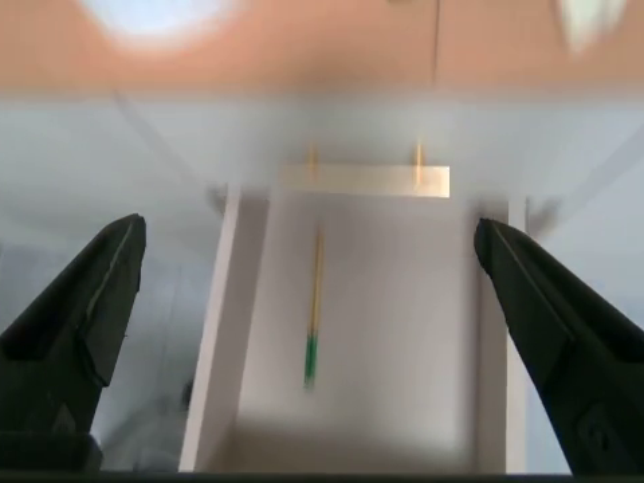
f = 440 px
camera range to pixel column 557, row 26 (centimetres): 26.5
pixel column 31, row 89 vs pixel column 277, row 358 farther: pixel column 277, row 358
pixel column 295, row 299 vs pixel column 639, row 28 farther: pixel column 295, row 299
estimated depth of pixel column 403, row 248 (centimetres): 64.8
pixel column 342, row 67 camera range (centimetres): 27.5
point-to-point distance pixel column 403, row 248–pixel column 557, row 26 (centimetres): 40.6
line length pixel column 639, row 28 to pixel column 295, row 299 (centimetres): 50.3
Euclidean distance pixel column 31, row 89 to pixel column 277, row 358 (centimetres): 47.1
